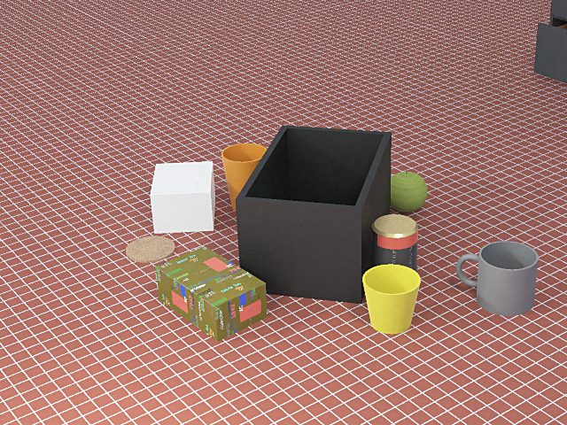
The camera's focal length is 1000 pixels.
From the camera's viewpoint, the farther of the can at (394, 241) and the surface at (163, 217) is the surface at (163, 217).
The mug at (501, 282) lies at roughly 1.53 m from the camera.
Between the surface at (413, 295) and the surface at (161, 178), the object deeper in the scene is the surface at (161, 178).
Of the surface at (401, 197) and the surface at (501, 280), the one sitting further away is the surface at (401, 197).
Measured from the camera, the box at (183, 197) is 1.80 m away.
